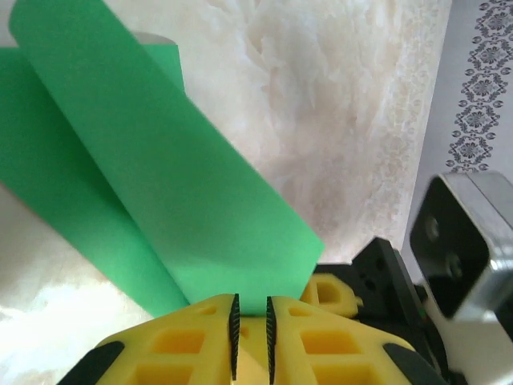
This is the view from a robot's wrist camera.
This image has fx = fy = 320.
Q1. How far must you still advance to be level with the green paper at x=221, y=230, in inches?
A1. 0.7 in

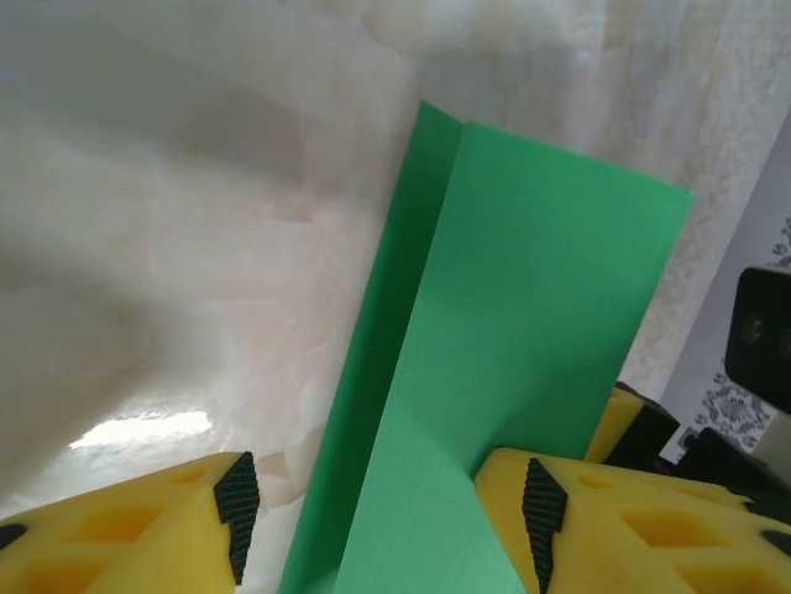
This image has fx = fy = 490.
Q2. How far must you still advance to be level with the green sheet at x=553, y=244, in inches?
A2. 2.0 in

